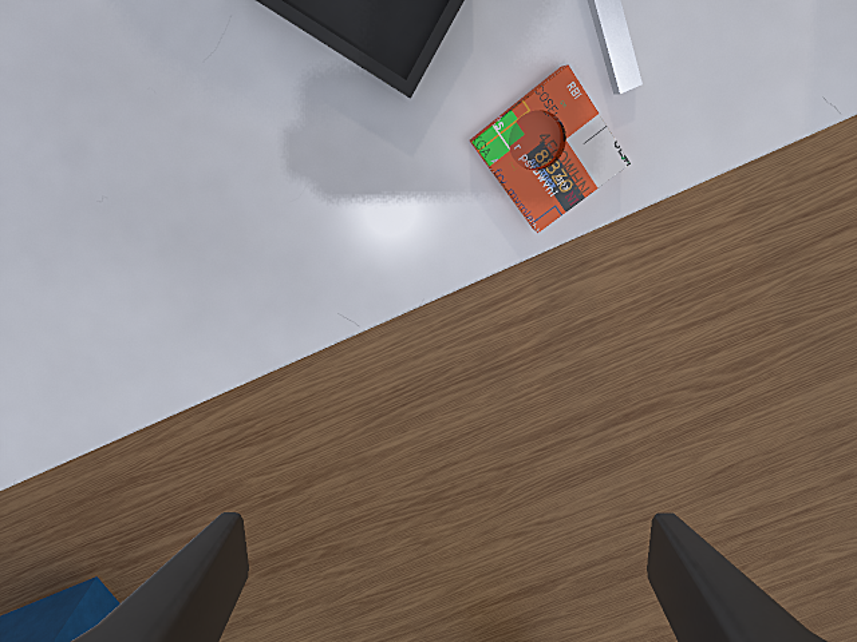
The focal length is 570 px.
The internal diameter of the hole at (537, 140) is 3.2 centimetres.
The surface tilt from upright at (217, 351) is 90°.
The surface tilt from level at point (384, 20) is 0°.
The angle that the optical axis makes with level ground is 70°.
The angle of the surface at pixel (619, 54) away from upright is 90°.
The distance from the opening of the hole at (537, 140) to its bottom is 1.2 centimetres.
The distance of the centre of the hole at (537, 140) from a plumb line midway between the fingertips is 9.2 centimetres.
